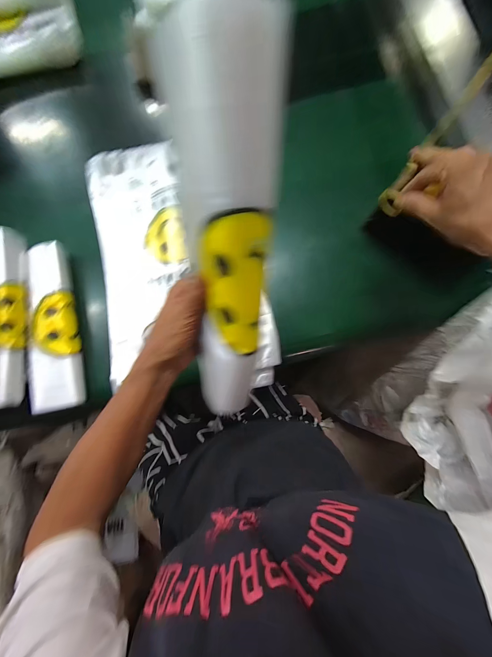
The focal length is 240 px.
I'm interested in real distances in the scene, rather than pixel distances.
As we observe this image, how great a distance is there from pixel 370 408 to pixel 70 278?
0.873m

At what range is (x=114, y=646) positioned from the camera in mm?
166

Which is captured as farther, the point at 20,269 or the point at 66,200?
the point at 66,200

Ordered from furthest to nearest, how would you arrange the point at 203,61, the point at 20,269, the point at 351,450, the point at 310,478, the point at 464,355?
the point at 351,450 > the point at 20,269 > the point at 464,355 > the point at 310,478 > the point at 203,61

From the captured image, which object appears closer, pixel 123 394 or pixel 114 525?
pixel 123 394

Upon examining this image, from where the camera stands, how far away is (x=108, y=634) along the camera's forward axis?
0.170 metres

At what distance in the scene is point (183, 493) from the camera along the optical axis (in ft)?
1.257

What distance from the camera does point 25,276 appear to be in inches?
17.01

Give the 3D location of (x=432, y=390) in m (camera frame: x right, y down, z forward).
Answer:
(0.266, 0.090, 0.356)

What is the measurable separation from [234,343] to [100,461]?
19.0cm

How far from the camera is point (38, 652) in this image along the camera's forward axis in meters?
0.154

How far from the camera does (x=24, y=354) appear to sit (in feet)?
1.357

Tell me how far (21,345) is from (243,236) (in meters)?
0.479

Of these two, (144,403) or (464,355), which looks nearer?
(144,403)

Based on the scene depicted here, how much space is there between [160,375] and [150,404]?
37mm

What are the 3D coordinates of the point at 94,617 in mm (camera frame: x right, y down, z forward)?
(-122, 232, 176)

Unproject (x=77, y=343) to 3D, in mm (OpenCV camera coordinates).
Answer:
(-321, 30, 438)

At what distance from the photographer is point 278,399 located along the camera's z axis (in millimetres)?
510

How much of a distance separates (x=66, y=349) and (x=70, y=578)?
33.8 cm

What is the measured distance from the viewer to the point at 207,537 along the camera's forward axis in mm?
233

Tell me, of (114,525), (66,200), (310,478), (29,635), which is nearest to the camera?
(29,635)

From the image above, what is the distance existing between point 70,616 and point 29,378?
0.370 meters

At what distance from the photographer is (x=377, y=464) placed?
88.9cm
